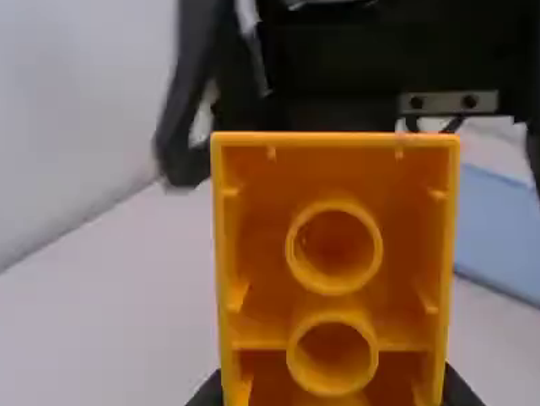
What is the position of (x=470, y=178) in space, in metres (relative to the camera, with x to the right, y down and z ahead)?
(0.302, -0.037, 0.773)

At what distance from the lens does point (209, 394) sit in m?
0.08

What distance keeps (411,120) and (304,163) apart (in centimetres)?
14.7

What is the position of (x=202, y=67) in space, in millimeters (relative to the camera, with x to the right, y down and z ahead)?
(-19, -38, 153)

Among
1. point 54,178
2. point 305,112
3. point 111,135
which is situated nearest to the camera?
point 305,112

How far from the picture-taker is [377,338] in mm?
73

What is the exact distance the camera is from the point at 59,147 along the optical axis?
0.56m

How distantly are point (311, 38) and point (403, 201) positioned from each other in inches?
5.43

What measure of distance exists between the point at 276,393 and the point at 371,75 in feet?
0.46

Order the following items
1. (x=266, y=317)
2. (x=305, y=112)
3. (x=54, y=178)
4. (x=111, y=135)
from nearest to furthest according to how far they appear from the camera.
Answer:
(x=266, y=317)
(x=305, y=112)
(x=54, y=178)
(x=111, y=135)

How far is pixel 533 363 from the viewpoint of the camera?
48.3 cm

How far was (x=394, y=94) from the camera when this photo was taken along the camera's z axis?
0.631 feet

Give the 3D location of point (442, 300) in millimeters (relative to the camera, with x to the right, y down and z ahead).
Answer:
(23, 13, 69)

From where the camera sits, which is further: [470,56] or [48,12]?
[48,12]

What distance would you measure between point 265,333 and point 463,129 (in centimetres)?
95.9

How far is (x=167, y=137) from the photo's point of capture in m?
0.14

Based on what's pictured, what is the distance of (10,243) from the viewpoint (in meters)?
0.55

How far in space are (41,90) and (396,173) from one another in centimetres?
51.5

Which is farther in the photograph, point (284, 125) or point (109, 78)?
point (109, 78)

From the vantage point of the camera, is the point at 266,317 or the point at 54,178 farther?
the point at 54,178

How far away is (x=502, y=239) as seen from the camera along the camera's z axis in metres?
0.65

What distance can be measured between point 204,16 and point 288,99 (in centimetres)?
5.1

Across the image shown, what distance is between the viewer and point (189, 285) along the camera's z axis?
1.747 feet
